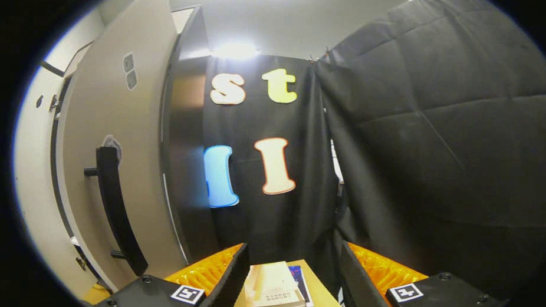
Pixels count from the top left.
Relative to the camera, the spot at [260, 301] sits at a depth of 0.386 m.
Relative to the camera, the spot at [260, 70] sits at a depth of 1.041 m.
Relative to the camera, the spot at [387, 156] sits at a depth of 0.606 m.
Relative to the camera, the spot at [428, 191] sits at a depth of 0.429 m.
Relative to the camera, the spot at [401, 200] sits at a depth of 0.544 m.
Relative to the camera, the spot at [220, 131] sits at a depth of 0.863 m.
